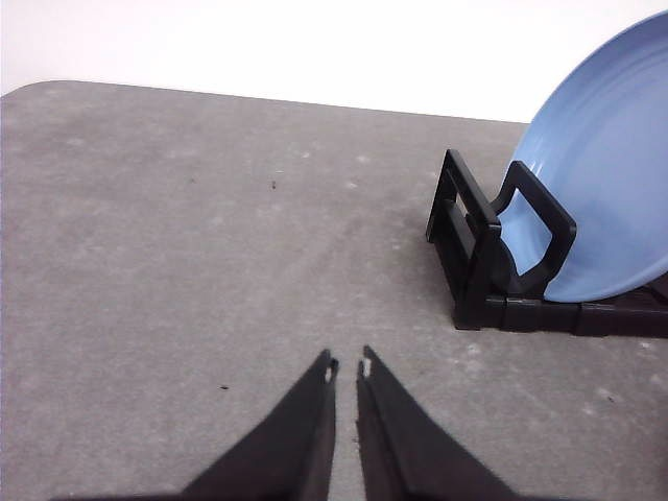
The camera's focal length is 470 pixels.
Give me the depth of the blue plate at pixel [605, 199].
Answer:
about 33.2 centimetres
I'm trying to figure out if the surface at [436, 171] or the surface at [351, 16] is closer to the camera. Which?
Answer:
the surface at [436, 171]
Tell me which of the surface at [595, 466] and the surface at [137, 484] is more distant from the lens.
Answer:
the surface at [595, 466]
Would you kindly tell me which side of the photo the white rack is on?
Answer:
The rack is on the right side, but it is black rather than white.
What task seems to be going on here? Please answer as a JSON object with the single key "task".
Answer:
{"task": "placing a plate in a dish rack or taking it out"}
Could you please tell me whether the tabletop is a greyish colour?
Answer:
Yes, the tabletop is a greyish colour.
